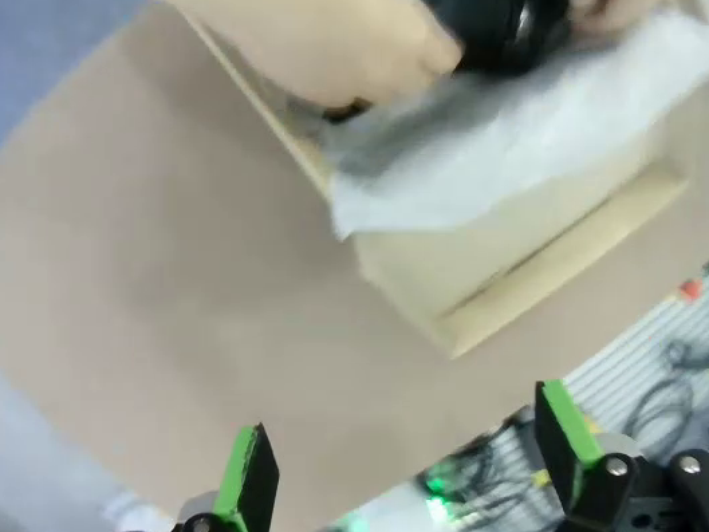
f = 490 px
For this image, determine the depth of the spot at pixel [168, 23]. approx. 36 cm
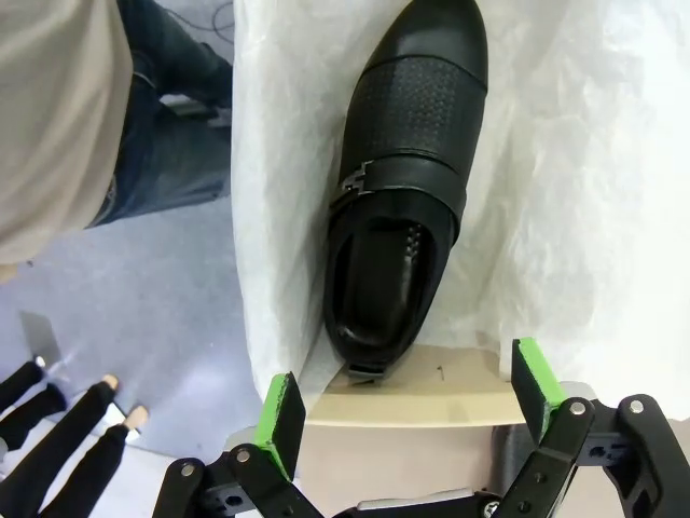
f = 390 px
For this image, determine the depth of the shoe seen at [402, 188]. approx. 20 cm
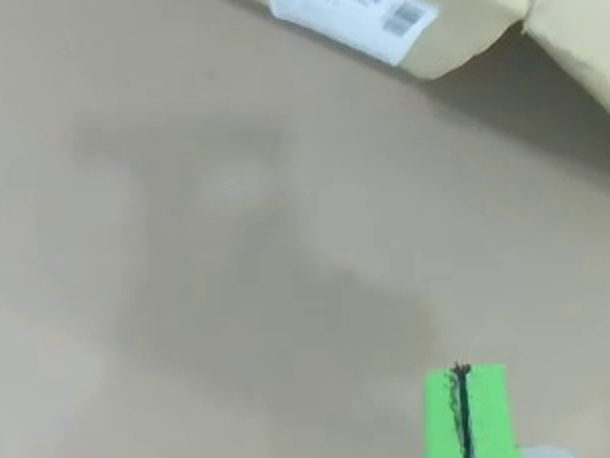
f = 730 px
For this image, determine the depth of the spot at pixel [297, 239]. approx. 29 cm
